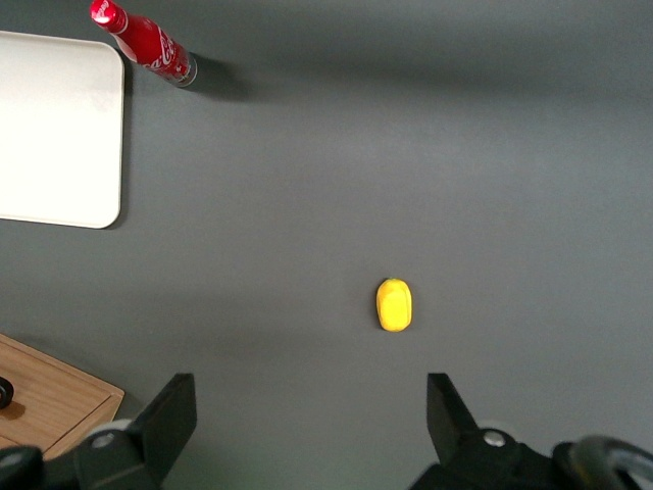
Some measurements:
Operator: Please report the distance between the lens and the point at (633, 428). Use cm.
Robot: around 63.1 cm
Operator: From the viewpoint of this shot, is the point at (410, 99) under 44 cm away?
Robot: no
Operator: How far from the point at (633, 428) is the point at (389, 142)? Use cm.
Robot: around 60.5 cm
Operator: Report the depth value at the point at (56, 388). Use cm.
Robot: around 56.5 cm
